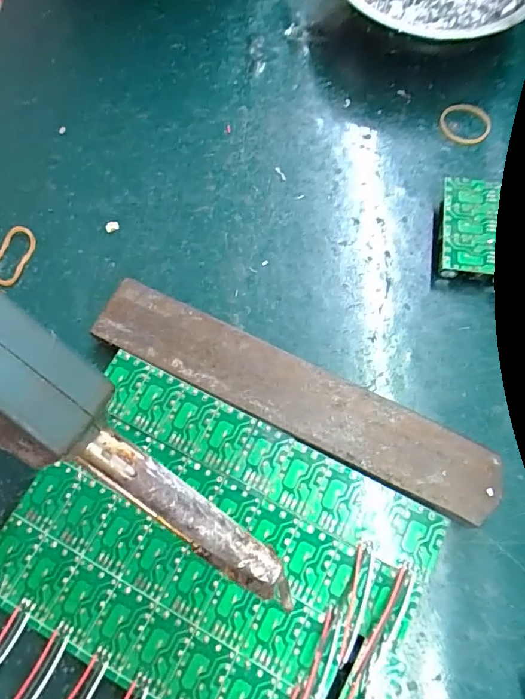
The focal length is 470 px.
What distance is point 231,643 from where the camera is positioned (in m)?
0.189

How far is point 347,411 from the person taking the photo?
8.51 inches

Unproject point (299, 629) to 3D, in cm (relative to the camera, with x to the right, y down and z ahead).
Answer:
(1.5, 11.3, 19.0)

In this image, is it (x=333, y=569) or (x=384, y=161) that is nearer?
(x=333, y=569)

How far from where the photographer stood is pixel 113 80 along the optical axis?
0.307 metres

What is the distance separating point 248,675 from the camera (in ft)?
0.609

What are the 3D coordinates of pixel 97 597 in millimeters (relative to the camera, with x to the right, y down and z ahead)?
(-69, 103, 195)

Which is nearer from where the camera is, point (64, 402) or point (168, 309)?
point (64, 402)

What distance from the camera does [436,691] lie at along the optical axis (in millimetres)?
194

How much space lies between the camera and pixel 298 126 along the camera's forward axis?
0.286 m

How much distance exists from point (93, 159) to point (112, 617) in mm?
249

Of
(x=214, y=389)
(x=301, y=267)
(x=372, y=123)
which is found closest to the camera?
(x=214, y=389)

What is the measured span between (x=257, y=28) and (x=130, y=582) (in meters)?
0.334

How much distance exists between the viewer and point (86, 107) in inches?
11.89

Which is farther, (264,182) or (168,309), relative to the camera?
(264,182)

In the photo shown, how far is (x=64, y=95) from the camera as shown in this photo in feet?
1.007

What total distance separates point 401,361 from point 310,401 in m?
0.055

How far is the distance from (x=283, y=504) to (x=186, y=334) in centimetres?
9.2

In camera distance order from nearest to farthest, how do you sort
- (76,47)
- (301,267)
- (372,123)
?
(301,267) → (372,123) → (76,47)

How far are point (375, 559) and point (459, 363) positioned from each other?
10.4 cm

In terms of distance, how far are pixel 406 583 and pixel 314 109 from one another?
0.867ft

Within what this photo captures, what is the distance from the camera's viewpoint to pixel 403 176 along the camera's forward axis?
27.3 centimetres

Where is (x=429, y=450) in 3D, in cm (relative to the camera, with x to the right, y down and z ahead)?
(7.4, 4.5, 21.0)
